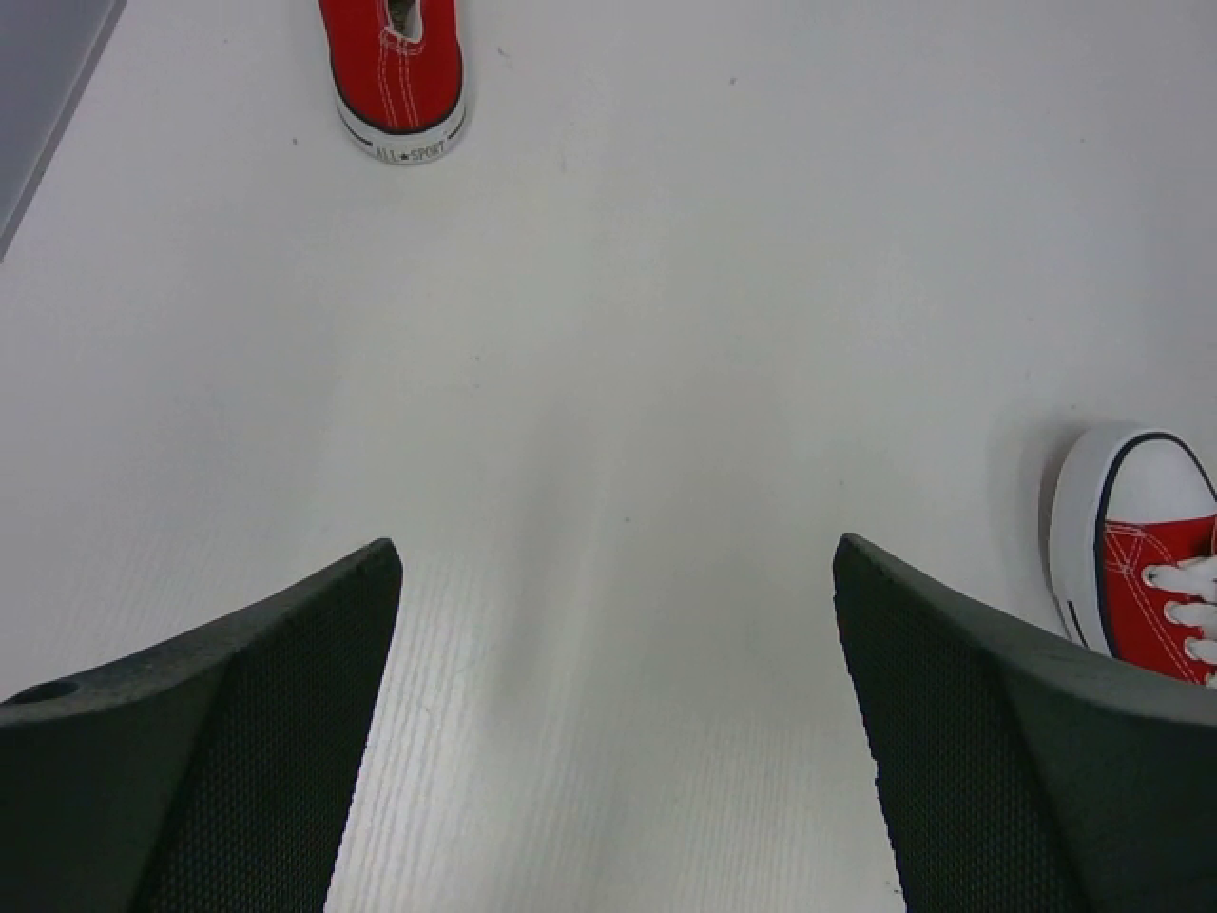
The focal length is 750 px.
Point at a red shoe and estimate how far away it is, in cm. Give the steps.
Location: (394, 48)
Edge pixels: (335, 86), (463, 69)
Size in the image = sqrt((463 - 335)**2 + (86 - 69)**2) = 129 px
Physical size ~ 6.1 cm
Depth = focal length * physical size / size in the image = 750 * 6.1 / 129 = 35.5 cm
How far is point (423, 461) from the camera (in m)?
0.342
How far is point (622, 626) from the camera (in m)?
0.334
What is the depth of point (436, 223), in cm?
37.3
